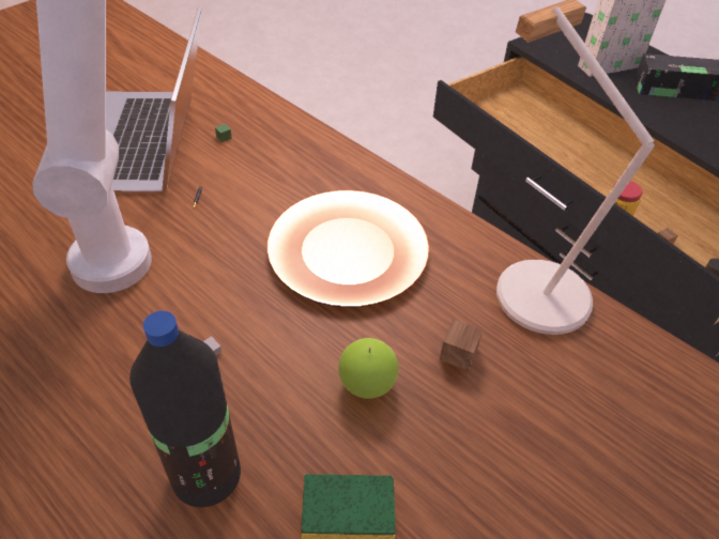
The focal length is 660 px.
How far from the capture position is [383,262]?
109.2 cm

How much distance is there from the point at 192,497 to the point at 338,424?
211 mm

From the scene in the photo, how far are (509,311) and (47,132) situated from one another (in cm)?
70.2

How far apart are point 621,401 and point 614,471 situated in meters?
0.110

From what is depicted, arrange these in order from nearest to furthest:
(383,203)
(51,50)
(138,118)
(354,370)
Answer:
(51,50) → (354,370) → (383,203) → (138,118)

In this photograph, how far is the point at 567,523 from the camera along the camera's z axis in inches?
31.98

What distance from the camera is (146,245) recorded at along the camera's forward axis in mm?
1060

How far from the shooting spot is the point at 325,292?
1.032 metres

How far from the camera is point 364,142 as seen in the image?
2.594 m

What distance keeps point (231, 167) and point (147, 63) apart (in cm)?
43.5

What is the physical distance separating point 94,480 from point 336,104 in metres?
2.177

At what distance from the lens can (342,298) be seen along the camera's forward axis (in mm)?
1022

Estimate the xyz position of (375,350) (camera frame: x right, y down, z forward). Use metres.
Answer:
(0.021, 0.108, 0.885)

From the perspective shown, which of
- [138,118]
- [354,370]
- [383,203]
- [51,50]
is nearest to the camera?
[51,50]

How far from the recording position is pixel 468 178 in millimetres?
2467

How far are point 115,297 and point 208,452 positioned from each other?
407mm

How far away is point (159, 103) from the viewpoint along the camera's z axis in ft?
4.488

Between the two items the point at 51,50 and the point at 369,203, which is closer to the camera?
the point at 51,50

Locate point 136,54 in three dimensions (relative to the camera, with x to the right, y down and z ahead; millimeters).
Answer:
(-515, -498, 1519)

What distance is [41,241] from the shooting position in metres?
1.106

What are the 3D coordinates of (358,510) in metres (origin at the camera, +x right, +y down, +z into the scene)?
(-0.001, 0.285, 0.781)

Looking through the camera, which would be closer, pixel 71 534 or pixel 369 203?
pixel 71 534
